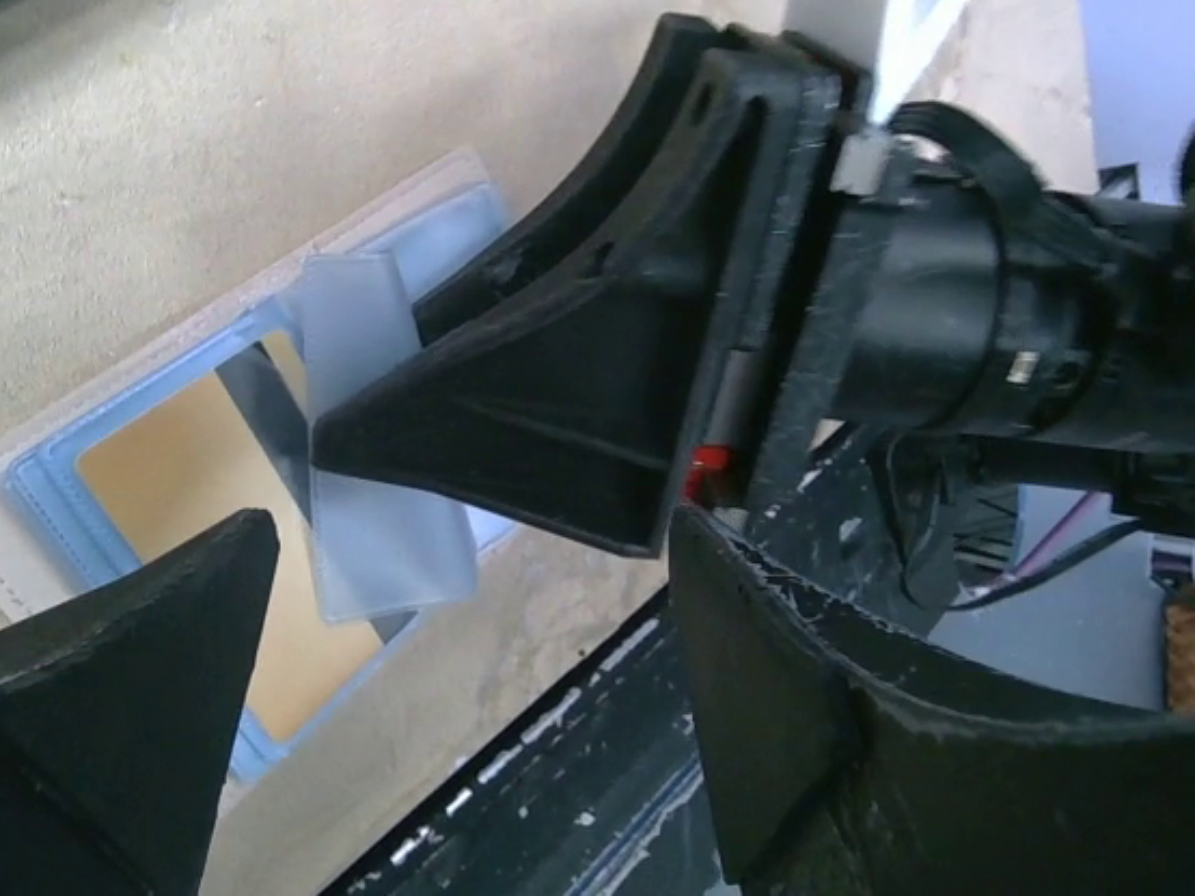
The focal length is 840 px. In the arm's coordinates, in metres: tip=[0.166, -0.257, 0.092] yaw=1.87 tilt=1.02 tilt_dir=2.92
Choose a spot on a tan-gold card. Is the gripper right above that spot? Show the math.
Tan-gold card: at (171, 495)
Going straight down, the gripper lands at: (284, 485)
Offset right in the picture ≈ -0.027 m
Offset up in the picture ≈ 0.000 m
Picture right, in the arm's axes = (cos(yaw), sin(yaw)) = (cos(1.87), sin(1.87)) = (-0.295, 0.956)
Picture up, in the arm's axes = (-sin(yaw), cos(yaw)) = (-0.956, -0.295)
Move = offset right · picture right + offset up · picture up = -0.027 · (-0.295, 0.956) + 0.000 · (-0.956, -0.295) = (0.008, -0.026) m
Goal = tip + move = (0.166, -0.257) + (0.008, -0.026) = (0.174, -0.283) m
Distance to move = √(0.008² + (-0.026)²) = 0.027 m
Lined up (within 0.02 m)? 0.027 ≥ 0.02, so no
